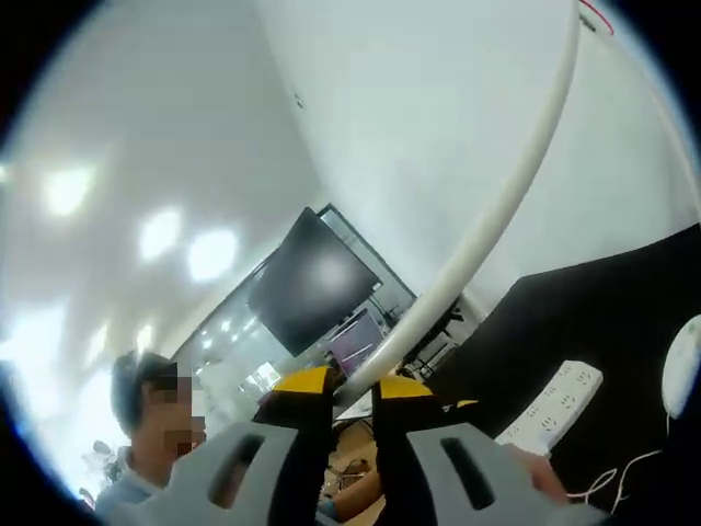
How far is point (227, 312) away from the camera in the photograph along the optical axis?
2.904 m

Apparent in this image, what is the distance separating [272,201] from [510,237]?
210.6cm

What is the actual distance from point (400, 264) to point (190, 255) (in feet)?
6.814

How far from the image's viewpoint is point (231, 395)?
283.5 cm

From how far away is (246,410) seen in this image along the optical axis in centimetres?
278.5

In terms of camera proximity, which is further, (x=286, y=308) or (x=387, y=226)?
(x=387, y=226)

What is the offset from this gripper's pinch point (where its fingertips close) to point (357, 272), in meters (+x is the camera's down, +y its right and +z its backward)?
(-0.033, 0.005, -0.607)

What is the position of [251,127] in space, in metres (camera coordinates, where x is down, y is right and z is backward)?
(-0.976, -0.715, -1.317)

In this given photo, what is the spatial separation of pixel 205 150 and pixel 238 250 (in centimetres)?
136.6

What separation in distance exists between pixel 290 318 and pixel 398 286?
194.3 cm

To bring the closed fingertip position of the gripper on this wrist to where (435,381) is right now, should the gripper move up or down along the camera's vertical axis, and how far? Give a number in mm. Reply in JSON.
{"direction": "down", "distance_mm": 324}

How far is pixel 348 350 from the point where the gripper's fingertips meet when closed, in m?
0.857

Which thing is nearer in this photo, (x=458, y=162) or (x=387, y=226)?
(x=458, y=162)

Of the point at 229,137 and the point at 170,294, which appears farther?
the point at 170,294

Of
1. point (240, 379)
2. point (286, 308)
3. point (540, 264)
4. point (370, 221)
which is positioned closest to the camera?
point (540, 264)

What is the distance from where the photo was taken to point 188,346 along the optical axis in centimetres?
297.5

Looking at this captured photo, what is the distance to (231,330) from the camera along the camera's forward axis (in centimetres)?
289.0

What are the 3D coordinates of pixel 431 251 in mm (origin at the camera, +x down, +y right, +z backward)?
(-88, 503, -1422)

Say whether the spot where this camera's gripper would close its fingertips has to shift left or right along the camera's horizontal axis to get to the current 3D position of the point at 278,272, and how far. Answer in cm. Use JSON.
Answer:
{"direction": "left", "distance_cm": 30.0}

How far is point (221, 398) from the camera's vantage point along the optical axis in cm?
285.2

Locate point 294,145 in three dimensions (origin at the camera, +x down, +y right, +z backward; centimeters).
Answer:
(-104.0, -50.4, -176.8)

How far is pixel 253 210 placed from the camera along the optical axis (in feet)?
6.815

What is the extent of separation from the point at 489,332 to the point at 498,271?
0.380 m

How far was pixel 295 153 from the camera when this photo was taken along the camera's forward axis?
73.72 inches

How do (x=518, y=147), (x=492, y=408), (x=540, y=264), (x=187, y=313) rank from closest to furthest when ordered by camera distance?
(x=492, y=408), (x=518, y=147), (x=540, y=264), (x=187, y=313)

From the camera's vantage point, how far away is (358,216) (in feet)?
7.425

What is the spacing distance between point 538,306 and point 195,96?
1809mm
